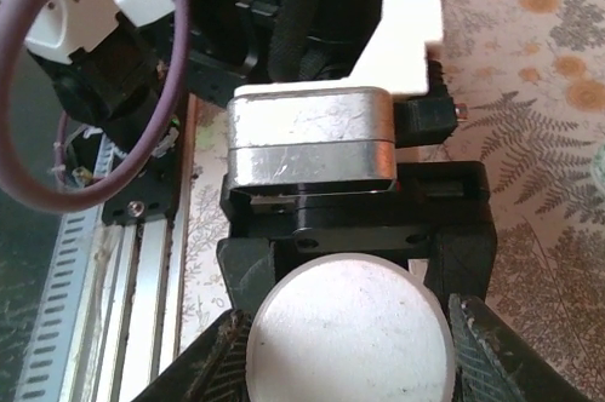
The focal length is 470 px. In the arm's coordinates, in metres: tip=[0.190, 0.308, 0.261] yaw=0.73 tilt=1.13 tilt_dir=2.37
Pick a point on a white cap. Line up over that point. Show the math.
White cap: pixel (349, 355)
Spot straight below the gripper: (347, 324)
Offset right in the picture ≈ 0.002 m
Offset up in the picture ≈ -0.008 m
Picture right, in the arm's axes = (cos(yaw), sin(yaw)) = (cos(0.73), sin(0.73)) = (0.745, 0.667)
Picture up, in the arm's axes = (-sin(yaw), cos(yaw)) = (-0.667, 0.745)
Move = offset right × picture right + offset up × picture up = 0.002 × (0.745, 0.667) + (-0.008) × (-0.667, 0.745) = (0.007, -0.005) m
New position = tip + move = (0.190, 0.308) + (0.007, -0.005) = (0.197, 0.303) m
Length of the move = √(0.007² + (-0.005)²) = 0.009 m
Lined up before the move (within 0.02 m)? 0.009 < 0.02, so yes
